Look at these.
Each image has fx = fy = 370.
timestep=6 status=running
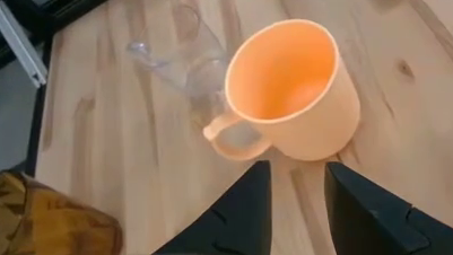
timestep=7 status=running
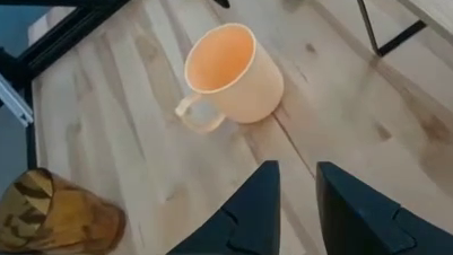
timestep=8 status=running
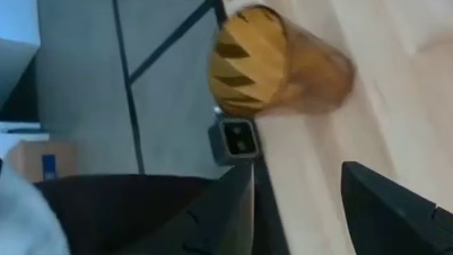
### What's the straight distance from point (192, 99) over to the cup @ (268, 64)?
~167.9 cm

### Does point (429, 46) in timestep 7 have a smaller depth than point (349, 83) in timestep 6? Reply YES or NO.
NO

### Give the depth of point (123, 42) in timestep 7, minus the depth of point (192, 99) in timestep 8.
-129.4 cm

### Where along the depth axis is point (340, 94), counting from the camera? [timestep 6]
~24.6 cm

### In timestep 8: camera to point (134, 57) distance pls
~246.3 cm

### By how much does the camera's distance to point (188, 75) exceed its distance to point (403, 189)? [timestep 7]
~7.9 cm

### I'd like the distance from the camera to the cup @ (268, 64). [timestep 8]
~28.6 cm

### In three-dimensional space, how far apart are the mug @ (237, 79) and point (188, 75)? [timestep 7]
~6.5 cm

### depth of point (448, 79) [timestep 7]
~33.5 cm

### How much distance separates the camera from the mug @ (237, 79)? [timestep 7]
~35.8 cm

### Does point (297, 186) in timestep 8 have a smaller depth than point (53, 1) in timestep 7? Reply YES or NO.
YES

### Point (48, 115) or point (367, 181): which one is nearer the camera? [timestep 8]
point (367, 181)

